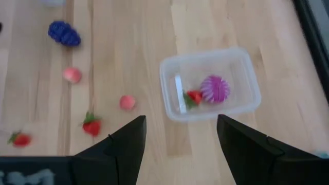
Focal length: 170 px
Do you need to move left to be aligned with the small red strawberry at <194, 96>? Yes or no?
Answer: no
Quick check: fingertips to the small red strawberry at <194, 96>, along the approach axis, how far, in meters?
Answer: The small red strawberry at <194, 96>: 0.200m.
